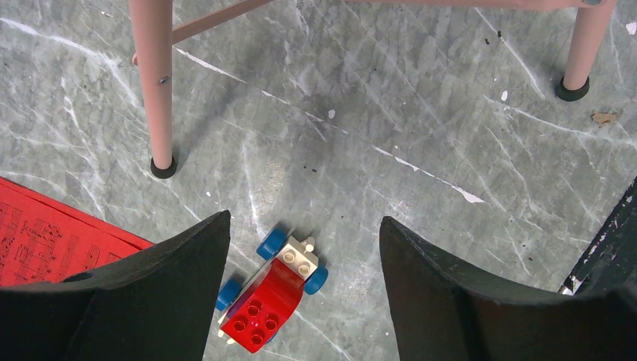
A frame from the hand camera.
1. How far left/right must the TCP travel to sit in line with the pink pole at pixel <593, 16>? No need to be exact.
18 centimetres to the right.
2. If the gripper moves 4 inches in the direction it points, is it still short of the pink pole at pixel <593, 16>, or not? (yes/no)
Yes.
